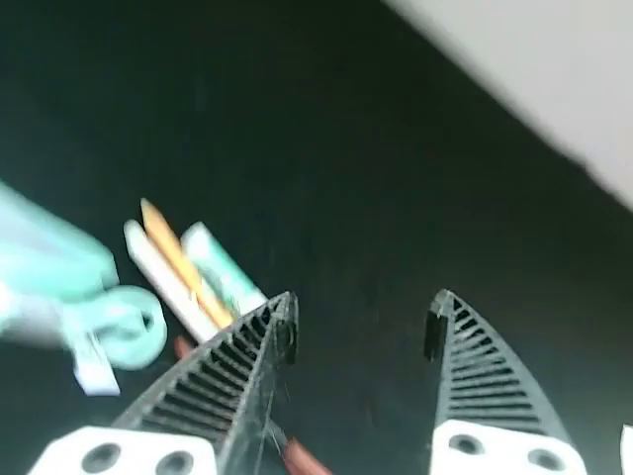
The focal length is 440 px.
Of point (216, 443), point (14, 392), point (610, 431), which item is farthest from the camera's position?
point (610, 431)

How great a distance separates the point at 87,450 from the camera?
7.3 centimetres

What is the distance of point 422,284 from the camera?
37.4cm

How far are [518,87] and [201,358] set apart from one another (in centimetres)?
47.8

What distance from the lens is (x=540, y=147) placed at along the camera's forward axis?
0.462 metres

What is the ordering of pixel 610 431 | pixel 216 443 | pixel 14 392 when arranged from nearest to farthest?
pixel 216 443, pixel 14 392, pixel 610 431

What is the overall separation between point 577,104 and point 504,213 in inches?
5.79

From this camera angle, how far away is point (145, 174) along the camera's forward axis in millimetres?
342

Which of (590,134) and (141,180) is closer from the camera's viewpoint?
(141,180)

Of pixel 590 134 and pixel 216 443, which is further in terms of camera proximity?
pixel 590 134

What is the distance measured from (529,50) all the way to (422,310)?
0.285 m

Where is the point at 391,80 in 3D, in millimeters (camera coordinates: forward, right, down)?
(441, 62, -155)

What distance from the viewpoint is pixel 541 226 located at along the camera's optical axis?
1.406ft

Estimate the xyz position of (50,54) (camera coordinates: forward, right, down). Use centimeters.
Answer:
(35.7, -22.3, -14.7)

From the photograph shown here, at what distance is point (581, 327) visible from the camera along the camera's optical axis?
408mm

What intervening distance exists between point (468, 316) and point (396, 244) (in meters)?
0.261

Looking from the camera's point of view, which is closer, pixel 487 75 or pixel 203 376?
pixel 203 376

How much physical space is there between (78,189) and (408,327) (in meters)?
0.270

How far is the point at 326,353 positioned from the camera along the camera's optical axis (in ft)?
1.094

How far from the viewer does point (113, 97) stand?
0.358m

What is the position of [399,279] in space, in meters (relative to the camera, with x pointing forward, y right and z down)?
(0.369, 0.059, 0.035)

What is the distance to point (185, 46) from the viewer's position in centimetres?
39.5

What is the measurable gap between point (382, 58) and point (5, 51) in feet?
1.069
